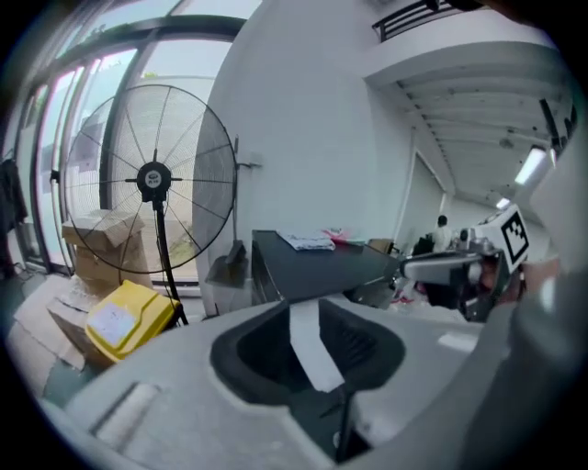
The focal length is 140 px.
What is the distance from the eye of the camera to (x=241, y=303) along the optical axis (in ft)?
2.68

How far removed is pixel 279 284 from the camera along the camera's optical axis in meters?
0.32

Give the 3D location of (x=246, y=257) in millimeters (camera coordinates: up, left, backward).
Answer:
(-174, 355, -899)

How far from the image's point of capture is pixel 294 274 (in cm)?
36.2

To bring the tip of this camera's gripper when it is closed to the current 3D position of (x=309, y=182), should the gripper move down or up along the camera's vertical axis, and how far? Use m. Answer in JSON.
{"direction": "up", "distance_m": 0.422}

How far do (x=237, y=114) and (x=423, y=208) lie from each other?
3.53m

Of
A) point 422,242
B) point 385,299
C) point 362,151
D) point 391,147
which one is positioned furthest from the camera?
point 422,242

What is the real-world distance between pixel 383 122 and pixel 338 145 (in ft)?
2.53

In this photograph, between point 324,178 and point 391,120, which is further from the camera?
point 391,120

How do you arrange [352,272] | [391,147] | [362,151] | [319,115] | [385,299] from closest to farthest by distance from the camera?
[352,272], [385,299], [319,115], [362,151], [391,147]

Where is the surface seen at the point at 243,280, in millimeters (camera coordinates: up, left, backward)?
(-287, 325, -762)

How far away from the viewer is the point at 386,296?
0.48m

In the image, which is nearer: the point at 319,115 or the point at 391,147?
the point at 319,115

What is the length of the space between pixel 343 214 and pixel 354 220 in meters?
0.18

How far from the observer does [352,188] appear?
1195 millimetres

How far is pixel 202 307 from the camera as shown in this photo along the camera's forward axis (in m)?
0.99

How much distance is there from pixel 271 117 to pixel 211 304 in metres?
1.40

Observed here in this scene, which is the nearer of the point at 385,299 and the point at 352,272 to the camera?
the point at 352,272

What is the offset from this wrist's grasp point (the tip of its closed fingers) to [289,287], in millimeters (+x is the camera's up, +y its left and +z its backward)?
(-77, 29, -198)

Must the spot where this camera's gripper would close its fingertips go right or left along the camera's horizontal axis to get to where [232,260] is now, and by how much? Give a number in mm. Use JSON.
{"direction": "left", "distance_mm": 372}

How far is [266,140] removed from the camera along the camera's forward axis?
77.0 centimetres

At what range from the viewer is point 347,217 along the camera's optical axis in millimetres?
1278

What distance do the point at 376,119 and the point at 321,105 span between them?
0.69m

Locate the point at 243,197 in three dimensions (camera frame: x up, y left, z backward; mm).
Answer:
(216, 354, -826)

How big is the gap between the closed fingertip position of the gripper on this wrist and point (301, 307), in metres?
0.22

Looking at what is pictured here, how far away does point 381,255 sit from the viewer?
60.7 cm

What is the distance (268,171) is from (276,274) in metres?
0.72
